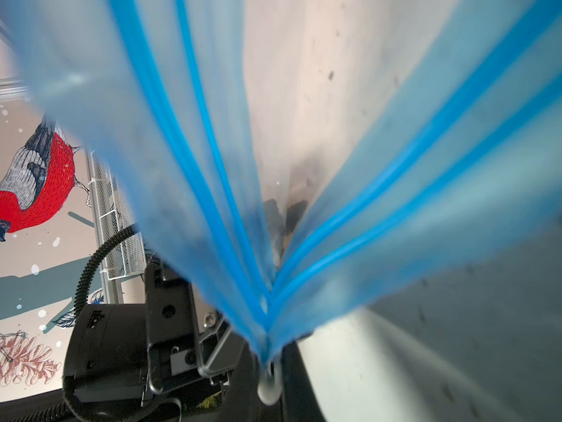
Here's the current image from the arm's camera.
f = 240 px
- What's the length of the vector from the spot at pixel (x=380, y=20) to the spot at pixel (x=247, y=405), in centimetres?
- 9.1 centimetres
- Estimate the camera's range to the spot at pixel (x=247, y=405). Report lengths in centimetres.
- 6.1 centimetres
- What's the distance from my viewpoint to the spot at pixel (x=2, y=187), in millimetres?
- 587 millimetres
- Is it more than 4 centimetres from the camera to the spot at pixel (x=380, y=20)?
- yes
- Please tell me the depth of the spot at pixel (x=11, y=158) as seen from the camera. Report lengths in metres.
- 0.599 metres
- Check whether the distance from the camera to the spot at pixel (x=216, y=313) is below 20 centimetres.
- yes
